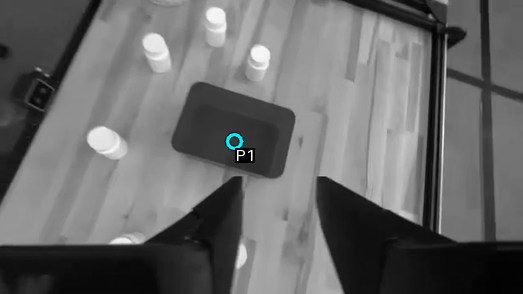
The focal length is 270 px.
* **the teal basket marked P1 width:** 0.18 m.
